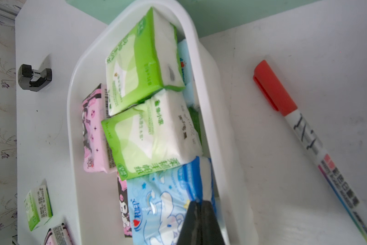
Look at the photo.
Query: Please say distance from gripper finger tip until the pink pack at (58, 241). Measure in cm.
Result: It measures 34.8 centimeters.
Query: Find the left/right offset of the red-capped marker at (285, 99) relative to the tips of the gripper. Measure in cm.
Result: It's 6.3 centimeters to the right.
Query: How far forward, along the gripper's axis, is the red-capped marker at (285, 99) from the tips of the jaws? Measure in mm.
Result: I'd say 43 millimeters.
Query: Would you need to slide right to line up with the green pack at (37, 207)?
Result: no
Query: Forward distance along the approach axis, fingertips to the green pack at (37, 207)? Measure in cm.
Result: 15.7 centimeters or so.
